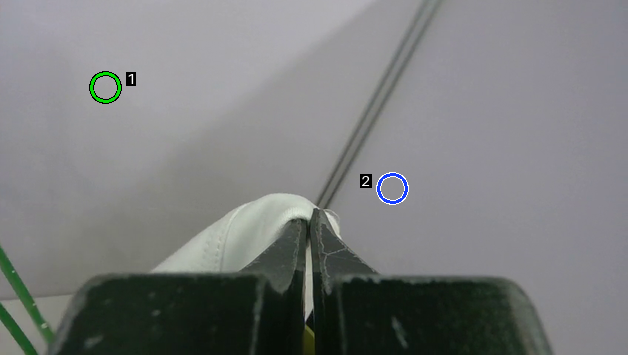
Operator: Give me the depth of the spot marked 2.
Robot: about 0.651 m
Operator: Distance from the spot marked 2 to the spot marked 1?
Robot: about 0.527 m
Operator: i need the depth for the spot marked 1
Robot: about 0.471 m
